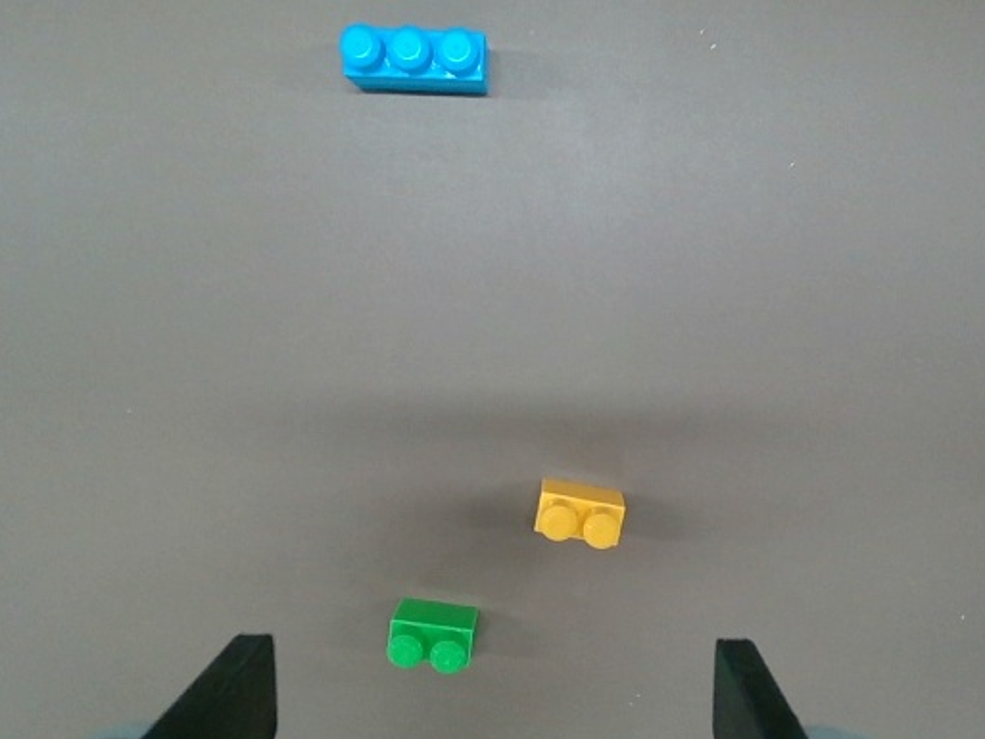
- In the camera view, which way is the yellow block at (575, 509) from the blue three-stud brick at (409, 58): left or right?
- right
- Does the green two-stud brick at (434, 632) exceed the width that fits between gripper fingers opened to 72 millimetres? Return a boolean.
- false
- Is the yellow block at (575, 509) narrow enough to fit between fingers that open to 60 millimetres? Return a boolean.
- true
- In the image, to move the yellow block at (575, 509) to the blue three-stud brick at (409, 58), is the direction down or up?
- up
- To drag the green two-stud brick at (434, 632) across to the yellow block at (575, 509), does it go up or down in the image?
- up
